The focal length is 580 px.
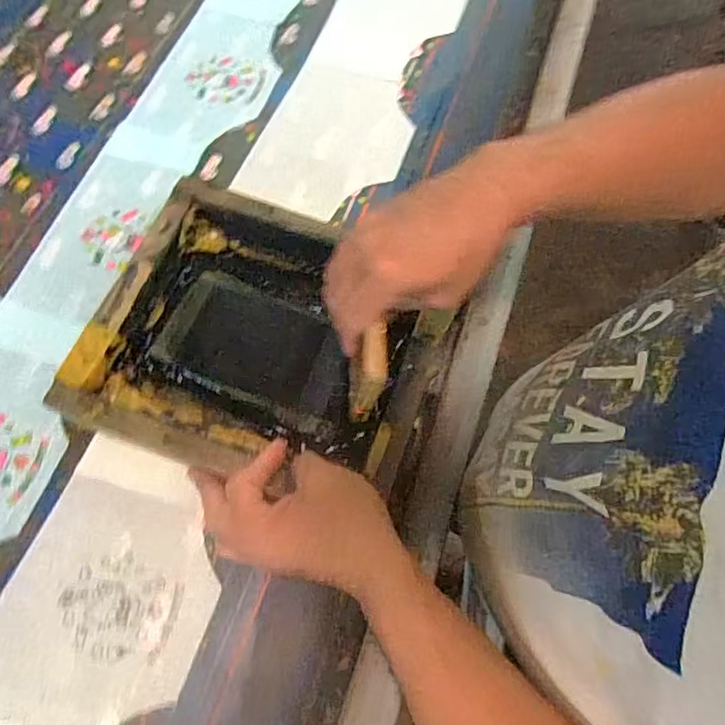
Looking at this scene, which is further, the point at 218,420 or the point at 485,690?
the point at 218,420

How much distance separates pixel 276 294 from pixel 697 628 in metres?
0.429

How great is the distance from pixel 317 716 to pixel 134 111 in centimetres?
64.7

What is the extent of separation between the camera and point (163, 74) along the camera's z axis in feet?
2.279

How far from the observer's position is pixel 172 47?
70.8cm

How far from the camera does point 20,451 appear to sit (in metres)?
0.493

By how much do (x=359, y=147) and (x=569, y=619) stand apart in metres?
0.511

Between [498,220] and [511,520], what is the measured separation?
199 mm

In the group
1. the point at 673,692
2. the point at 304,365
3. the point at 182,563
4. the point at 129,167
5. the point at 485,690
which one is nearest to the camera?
the point at 673,692

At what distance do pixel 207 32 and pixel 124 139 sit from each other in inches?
7.62

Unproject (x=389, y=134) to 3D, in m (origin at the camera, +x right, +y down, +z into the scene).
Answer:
(0.030, -0.258, 0.653)

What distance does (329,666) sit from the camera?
474 millimetres

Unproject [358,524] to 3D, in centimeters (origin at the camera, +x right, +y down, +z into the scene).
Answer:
(-0.3, 11.1, 39.5)

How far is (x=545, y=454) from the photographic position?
0.366 m

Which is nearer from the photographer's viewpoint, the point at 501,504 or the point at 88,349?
the point at 501,504

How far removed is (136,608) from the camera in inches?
17.58

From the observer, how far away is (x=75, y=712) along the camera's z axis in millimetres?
415

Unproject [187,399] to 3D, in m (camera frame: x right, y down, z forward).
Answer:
(-0.154, 0.032, 0.510)

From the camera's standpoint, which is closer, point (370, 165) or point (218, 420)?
point (218, 420)

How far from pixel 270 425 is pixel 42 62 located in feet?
1.750

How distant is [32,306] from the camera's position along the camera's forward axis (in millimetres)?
549

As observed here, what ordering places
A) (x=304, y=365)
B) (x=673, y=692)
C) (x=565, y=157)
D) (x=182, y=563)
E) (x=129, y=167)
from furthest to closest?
1. (x=129, y=167)
2. (x=304, y=365)
3. (x=182, y=563)
4. (x=565, y=157)
5. (x=673, y=692)

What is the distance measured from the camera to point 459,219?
37.8 centimetres
